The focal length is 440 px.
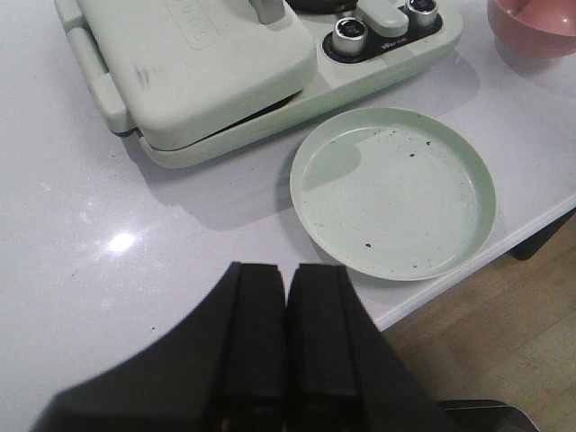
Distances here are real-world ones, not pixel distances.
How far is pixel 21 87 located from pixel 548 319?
1.250 m

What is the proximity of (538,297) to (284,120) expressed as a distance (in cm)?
107.7

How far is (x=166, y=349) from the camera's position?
0.076 m

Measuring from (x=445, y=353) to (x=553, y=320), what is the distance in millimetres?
303

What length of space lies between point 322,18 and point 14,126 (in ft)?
1.102

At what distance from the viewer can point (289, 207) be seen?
0.409m

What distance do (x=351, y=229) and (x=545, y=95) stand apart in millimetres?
278

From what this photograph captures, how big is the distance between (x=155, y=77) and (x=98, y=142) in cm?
12.8

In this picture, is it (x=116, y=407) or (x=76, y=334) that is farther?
(x=76, y=334)

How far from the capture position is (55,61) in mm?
507

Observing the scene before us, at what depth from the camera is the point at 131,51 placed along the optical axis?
1.228 feet

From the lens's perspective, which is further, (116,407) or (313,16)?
(313,16)

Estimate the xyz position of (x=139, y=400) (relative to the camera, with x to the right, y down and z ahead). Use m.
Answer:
(-0.021, 0.029, 0.063)

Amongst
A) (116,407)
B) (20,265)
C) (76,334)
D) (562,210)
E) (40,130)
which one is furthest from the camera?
(40,130)

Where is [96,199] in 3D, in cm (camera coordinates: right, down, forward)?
(-17.9, 0.3, 41.3)

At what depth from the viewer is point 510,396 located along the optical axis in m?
1.052

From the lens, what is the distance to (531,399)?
1049 mm

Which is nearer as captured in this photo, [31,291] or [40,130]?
[31,291]

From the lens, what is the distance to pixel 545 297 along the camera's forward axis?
46.53 inches

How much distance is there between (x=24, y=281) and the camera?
0.371 meters

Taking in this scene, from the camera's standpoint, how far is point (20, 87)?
48.6 centimetres

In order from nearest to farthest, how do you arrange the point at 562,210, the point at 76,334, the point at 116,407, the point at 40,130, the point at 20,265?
the point at 116,407 → the point at 76,334 → the point at 20,265 → the point at 562,210 → the point at 40,130

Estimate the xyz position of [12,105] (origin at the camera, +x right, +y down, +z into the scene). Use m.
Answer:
(-0.293, -0.096, 0.472)
